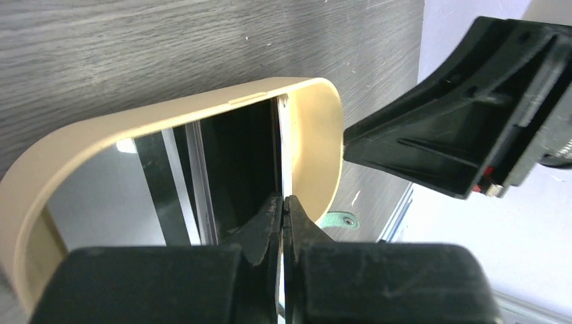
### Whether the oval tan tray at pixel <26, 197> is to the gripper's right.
Nope

